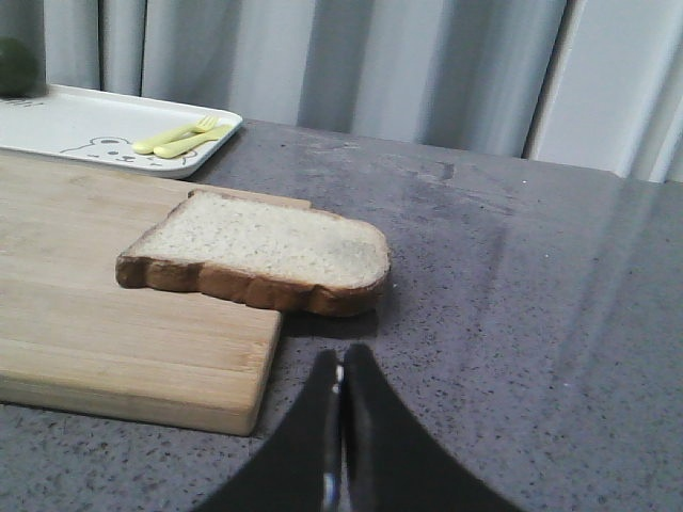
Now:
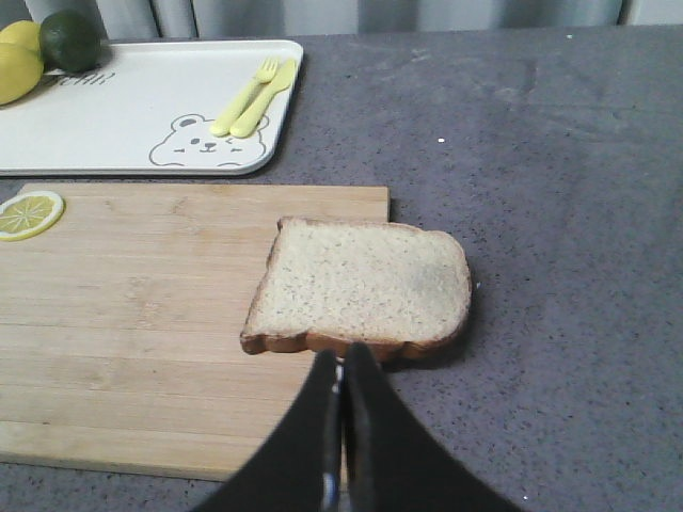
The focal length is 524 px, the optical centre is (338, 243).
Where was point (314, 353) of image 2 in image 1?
[204, 296]
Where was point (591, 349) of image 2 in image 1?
[510, 343]
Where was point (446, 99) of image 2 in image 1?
[372, 172]
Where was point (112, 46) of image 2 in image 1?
[49, 85]
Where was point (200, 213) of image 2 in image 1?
[101, 187]
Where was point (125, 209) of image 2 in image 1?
[14, 172]
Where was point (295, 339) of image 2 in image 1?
[185, 270]
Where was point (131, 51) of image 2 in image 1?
[68, 93]
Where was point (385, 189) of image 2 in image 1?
[308, 201]
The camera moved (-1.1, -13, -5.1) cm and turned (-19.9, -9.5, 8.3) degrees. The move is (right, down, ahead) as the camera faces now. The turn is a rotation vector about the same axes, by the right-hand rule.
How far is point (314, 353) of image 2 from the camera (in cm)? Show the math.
Match in image 1: (204, 296)
Lens distortion: small
Corrected for the turn = (204, 296) rotated by (19.9, 9.5, -8.3) degrees = (288, 125)
Parallax in y = 125 - 353 = -228 px
Pixels from centre = 125 - 243 = -118 px
Depth = (focal length * move down - pixels from centre * move ahead) / parallax = (524 * (-13) - (-118) * (-5.1)) / (-228) = (-6812 - 601.8) / (-228) = -7413.8 / (-228) = 32.5 cm
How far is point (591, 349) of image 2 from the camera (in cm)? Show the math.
Match in image 1: (510, 343)
Lens distortion: small
Corrected for the turn = (510, 343) rotated by (19.9, 9.5, -8.3) degrees = (614, 125)
Parallax in y = 125 - 349 = -224 px
Pixels from centre = 125 - 243 = -118 px
Depth = (focal length * move down - pixels from centre * move ahead) / parallax = (524 * (-13) - (-118) * (-5.1)) / (-224) = (-6812 - 601.8) / (-224) = -7413.8 / (-224) = 33.1 cm
